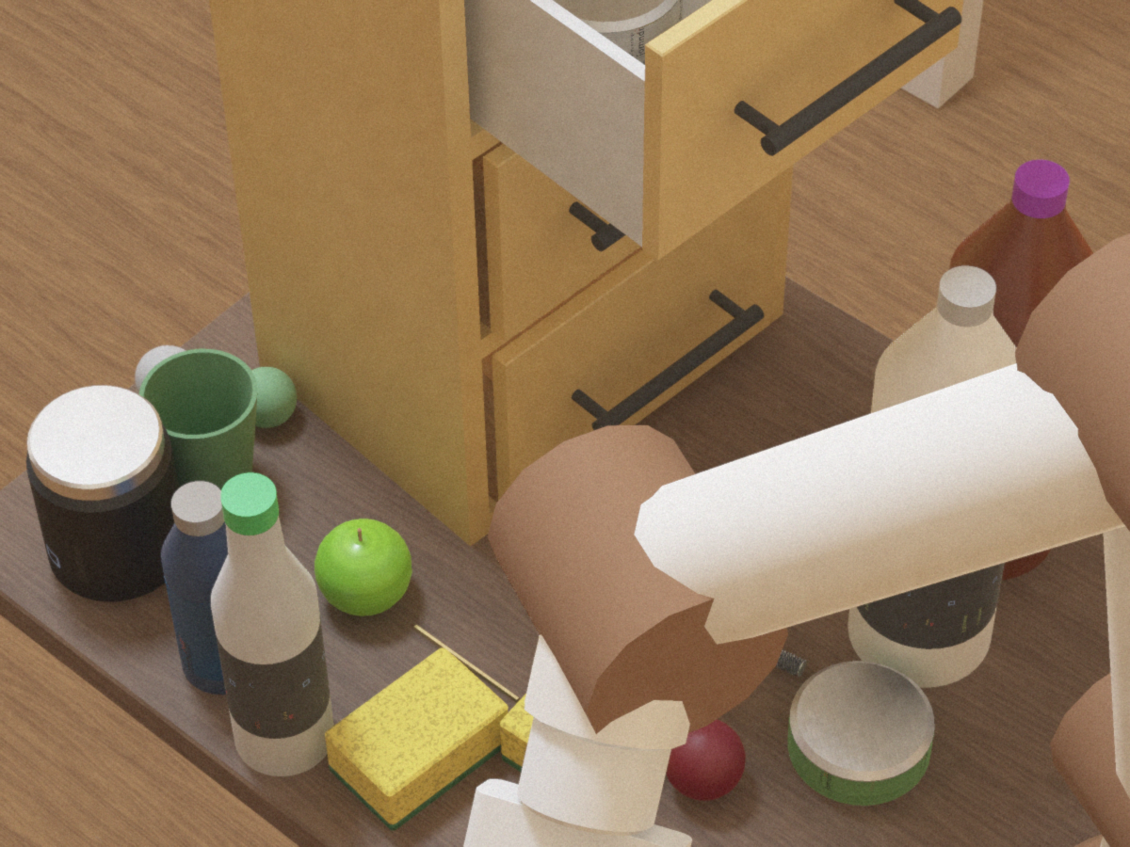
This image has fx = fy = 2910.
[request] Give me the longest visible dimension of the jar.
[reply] 0.4 ft.
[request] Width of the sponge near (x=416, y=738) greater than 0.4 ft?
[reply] No.
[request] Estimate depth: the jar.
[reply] 5.7 ft.
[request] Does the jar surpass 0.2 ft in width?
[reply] Yes.
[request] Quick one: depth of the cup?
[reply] 6.1 ft.
